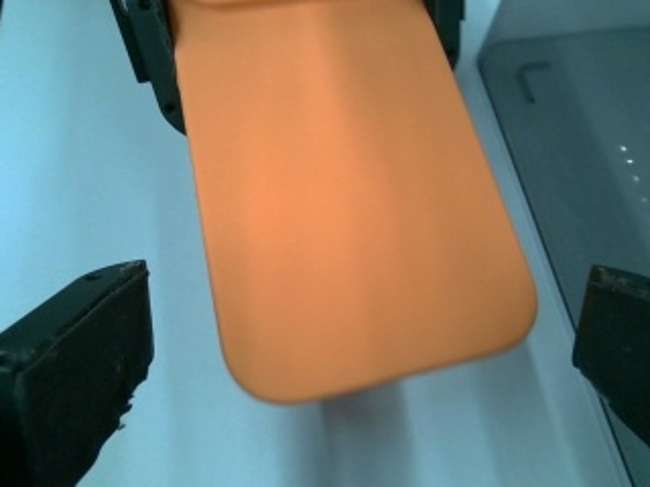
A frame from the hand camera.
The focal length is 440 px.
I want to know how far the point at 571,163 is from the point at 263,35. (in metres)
approximately 0.15 m
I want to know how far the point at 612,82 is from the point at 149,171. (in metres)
approximately 0.22 m
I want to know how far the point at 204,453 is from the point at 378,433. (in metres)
approximately 0.06 m
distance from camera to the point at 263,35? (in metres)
approximately 0.11 m
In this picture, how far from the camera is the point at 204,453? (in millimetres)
approximately 147 mm
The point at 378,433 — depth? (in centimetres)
approximately 15 cm
